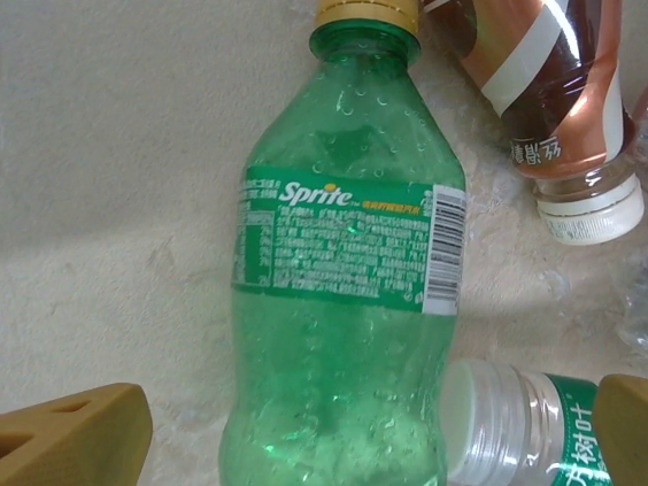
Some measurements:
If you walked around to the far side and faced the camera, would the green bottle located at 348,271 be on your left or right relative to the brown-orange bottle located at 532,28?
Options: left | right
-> right
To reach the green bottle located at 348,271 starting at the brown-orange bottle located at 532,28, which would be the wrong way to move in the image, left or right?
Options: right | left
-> right
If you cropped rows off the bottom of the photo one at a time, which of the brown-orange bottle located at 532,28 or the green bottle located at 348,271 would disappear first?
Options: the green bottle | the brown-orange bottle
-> the green bottle
